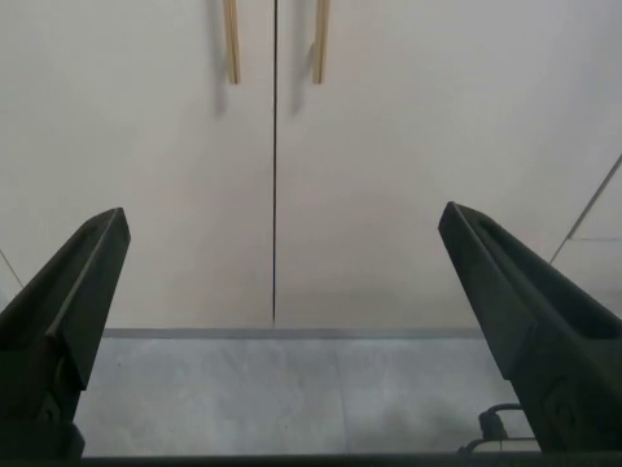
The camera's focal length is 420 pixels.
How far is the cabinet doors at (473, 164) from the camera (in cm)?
47.4
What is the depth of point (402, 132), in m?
0.436
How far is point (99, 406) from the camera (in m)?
0.706
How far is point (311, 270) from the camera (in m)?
0.581
